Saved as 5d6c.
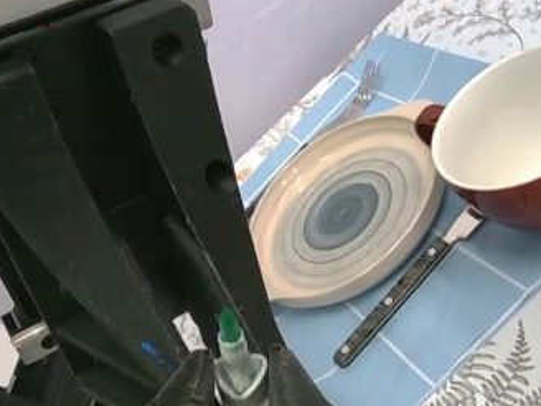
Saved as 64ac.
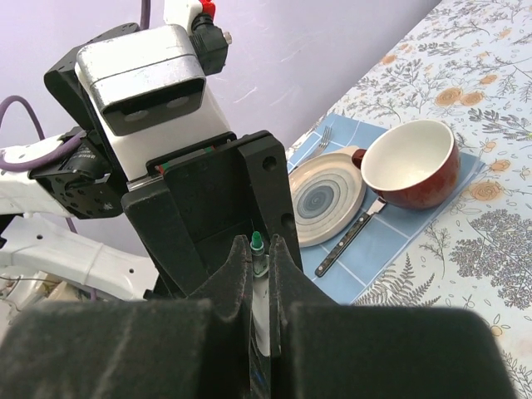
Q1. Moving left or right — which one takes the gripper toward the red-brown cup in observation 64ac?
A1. Right

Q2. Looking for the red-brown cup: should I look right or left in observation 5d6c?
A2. Right

